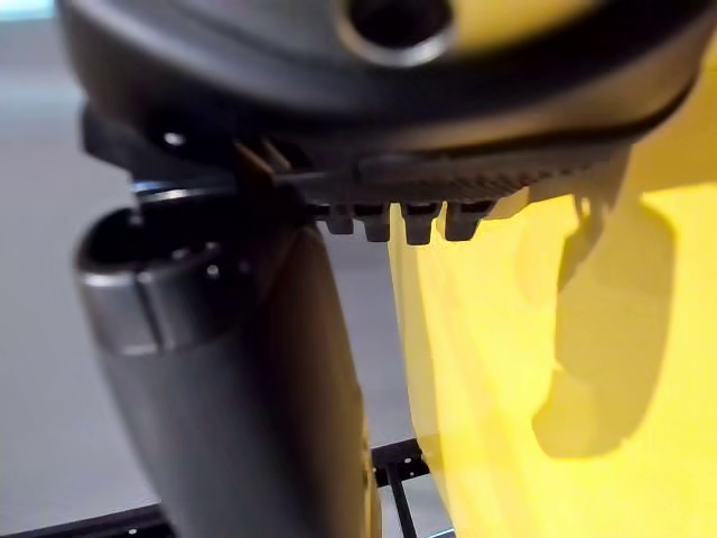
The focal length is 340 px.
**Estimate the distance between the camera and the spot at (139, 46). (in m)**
0.043

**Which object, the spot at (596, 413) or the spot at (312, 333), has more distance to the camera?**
spot at (596, 413)

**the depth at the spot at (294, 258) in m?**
0.058

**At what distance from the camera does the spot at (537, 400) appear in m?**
0.152

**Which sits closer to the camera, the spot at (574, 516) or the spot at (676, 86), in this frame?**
spot at (676, 86)

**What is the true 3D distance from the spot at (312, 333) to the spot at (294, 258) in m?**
0.014

